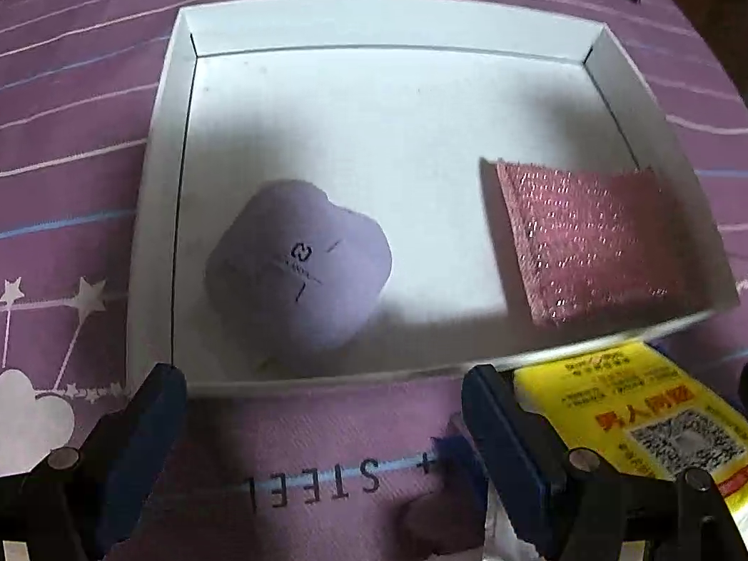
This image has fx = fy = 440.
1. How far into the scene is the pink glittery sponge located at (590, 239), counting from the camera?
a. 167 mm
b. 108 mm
a.
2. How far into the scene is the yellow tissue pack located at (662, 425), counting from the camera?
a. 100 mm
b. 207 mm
a.
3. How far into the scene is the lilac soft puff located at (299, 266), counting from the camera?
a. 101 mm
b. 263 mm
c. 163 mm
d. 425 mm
c.
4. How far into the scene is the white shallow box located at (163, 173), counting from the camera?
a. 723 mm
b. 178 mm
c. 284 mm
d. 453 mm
b.
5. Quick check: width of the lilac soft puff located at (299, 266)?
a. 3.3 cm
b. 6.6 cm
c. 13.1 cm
b.
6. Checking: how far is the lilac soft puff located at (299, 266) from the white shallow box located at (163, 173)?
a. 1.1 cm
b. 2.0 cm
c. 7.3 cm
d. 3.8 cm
c.
